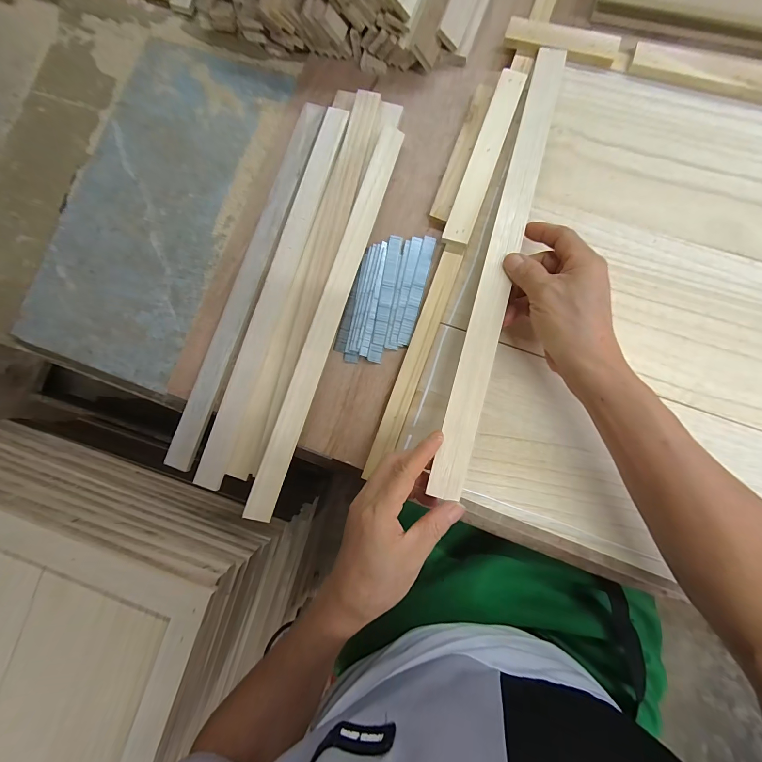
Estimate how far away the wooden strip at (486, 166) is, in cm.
34.4
